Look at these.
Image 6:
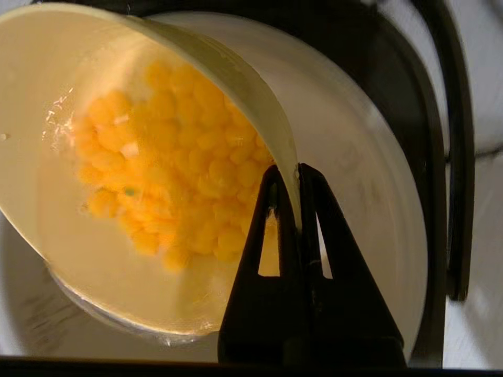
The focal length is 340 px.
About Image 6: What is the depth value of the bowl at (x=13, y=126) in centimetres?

16.5

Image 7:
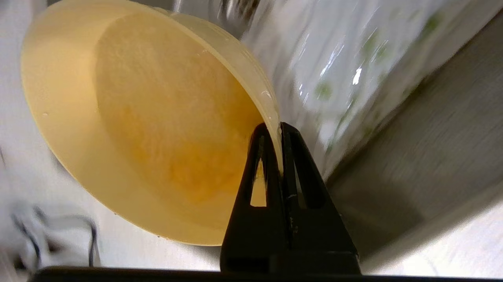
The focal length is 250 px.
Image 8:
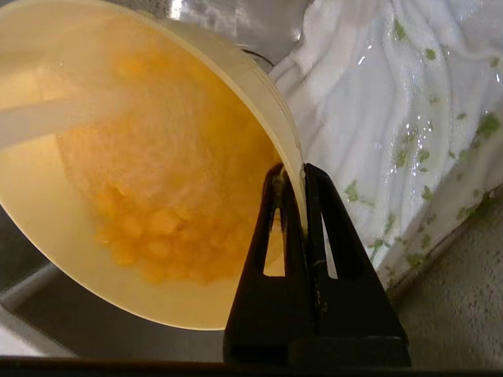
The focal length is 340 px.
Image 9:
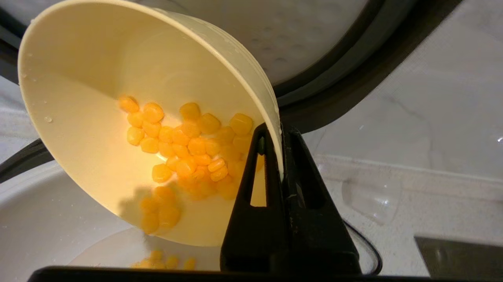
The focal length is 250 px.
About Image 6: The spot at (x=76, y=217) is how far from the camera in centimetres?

19.9

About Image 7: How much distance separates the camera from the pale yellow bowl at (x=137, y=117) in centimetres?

18.9

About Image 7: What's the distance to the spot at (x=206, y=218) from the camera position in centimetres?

18.8

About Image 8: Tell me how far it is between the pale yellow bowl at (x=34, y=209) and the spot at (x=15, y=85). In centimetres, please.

6.5

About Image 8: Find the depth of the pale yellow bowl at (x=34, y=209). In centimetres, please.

18.5

